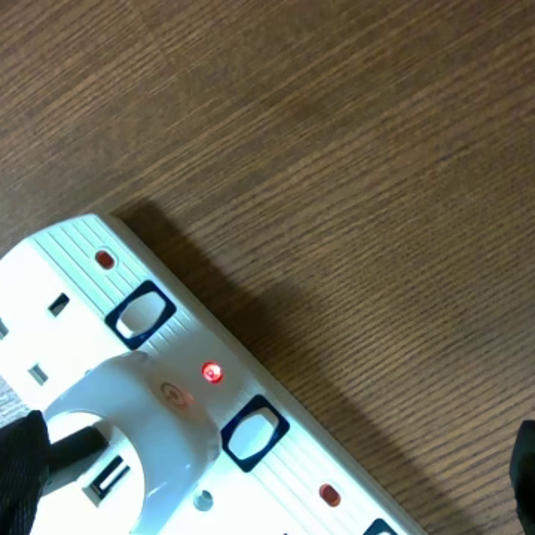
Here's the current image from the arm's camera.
what's the in-plane offset to the white adapter seen at (161, 485) from the tool tip's line
Move 30 mm left and 30 mm down.
Right or left: which way to slide the gripper toward the red light seen at (211, 369)?
left
fingertips to the white adapter seen at (161, 485), forward component along the gripper's pointing direction only?
The white adapter seen at (161, 485) is 15 mm ahead.
Along the tool's pointing axis, how far past the tip is the red light seen at (211, 369)?
Still 56 mm.
